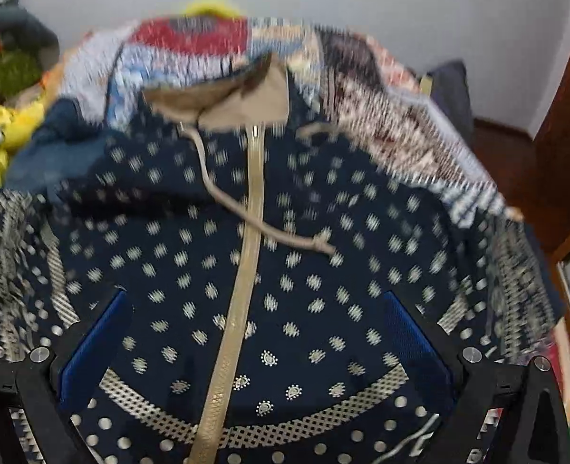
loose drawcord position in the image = (263,224)
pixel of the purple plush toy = no purple plush toy visible
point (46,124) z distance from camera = 31.9 centimetres
